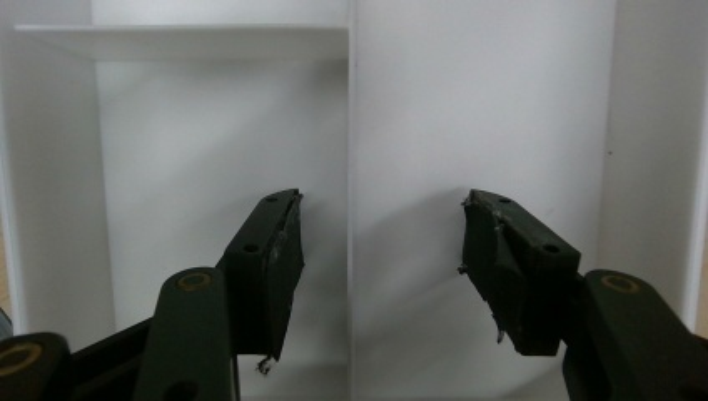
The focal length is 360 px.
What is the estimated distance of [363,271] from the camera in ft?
0.498

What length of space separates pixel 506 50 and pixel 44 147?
0.564 feet

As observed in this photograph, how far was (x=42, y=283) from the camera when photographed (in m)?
0.122

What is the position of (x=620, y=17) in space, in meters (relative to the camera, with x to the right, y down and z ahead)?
(0.104, -0.072, 0.141)

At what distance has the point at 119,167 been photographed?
0.147 meters

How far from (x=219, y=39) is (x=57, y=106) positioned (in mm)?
62

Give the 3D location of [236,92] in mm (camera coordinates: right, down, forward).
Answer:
(-47, -43, 144)

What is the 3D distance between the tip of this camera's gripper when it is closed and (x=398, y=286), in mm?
50

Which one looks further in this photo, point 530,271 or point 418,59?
point 418,59

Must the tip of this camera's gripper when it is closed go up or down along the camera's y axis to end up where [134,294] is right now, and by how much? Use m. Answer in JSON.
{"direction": "down", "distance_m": 0.033}

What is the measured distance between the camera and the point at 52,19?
124 mm

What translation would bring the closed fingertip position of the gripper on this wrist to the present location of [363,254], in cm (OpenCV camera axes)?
(-0.6, 1.5, 3.7)

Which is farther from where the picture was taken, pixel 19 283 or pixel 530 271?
pixel 19 283

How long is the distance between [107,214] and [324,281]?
0.309 feet

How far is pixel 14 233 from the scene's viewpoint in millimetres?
113

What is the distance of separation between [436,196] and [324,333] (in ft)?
0.247

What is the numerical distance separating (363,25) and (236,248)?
10.6 centimetres

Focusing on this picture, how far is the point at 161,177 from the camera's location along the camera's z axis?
0.148 metres

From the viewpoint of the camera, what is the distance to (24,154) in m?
0.115

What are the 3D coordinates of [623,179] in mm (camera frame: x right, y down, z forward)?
(107, -8, 142)

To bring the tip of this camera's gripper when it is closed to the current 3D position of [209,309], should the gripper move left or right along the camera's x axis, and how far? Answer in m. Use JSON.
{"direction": "left", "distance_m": 0.035}

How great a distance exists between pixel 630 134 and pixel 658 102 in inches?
0.56

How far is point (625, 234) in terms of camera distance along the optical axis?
14.2 centimetres

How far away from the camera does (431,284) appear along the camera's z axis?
15.3 centimetres
